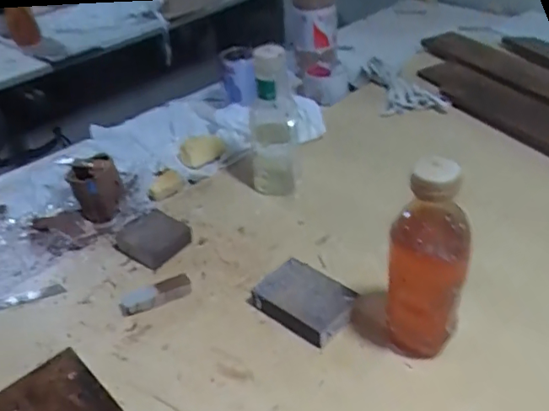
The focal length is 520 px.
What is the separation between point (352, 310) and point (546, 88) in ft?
2.233

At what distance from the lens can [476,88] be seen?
37.28 inches

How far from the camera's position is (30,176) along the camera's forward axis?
33.30 inches

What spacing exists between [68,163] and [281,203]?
322mm

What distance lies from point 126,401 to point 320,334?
0.198 metres

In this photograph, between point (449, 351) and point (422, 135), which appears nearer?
point (449, 351)

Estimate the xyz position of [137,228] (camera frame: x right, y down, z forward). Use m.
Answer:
(-0.181, 0.031, 0.690)

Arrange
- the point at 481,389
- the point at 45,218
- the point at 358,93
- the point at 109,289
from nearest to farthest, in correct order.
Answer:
the point at 481,389 → the point at 109,289 → the point at 45,218 → the point at 358,93

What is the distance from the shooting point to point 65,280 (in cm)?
62.7

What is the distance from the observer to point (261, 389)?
50.3 cm

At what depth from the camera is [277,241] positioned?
0.666m

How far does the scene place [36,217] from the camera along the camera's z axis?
2.469 feet

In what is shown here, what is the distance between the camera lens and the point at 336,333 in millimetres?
537

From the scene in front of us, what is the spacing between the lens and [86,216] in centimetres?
74.6

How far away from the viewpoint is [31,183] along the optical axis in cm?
84.8

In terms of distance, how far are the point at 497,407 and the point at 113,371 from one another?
36.8 cm

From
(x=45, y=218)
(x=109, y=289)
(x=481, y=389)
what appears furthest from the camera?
(x=45, y=218)

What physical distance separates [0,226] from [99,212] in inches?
5.69

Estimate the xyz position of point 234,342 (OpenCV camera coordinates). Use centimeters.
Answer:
(-4.1, 14.2, 54.3)

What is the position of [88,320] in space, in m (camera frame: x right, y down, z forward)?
(-0.206, 0.127, 0.579)

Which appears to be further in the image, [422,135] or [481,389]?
[422,135]

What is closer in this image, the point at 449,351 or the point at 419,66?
the point at 449,351

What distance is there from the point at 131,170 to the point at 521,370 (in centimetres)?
58.1
